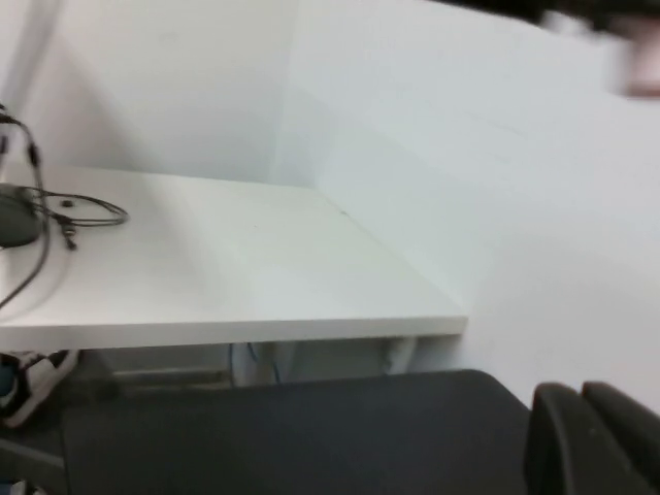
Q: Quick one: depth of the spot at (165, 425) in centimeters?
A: 66.5 cm.
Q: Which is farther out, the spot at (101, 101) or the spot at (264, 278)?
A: The spot at (101, 101).
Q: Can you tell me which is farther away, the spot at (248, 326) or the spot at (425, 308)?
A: The spot at (425, 308).
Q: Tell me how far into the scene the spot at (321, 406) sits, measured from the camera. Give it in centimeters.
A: 74.4 cm.
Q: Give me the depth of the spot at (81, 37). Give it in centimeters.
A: 138.3 cm.
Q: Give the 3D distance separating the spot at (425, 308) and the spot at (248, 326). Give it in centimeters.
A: 29.4 cm.
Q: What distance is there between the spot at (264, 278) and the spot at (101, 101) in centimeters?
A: 75.8 cm.
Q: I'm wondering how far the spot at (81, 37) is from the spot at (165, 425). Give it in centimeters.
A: 104.0 cm.
